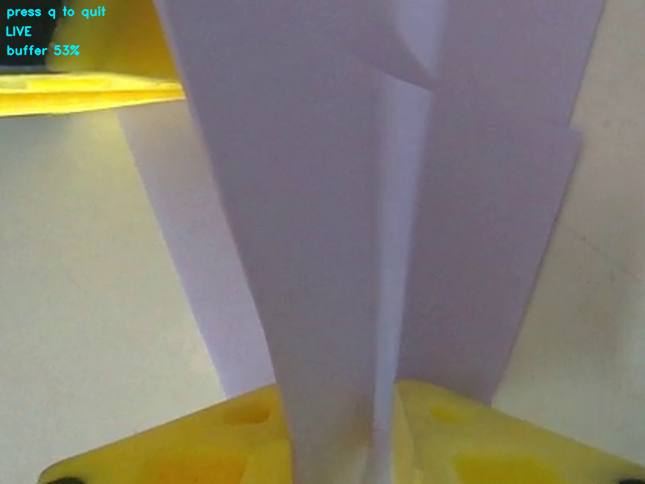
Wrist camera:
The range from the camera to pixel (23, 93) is 8.1 centimeters.
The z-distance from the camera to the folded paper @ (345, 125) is 10.0 centimeters.
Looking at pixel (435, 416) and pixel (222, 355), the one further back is pixel (222, 355).
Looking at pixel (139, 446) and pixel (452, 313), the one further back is pixel (452, 313).
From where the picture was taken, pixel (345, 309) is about 10.0 centimeters away.
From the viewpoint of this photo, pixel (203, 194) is 11.7 centimeters away.
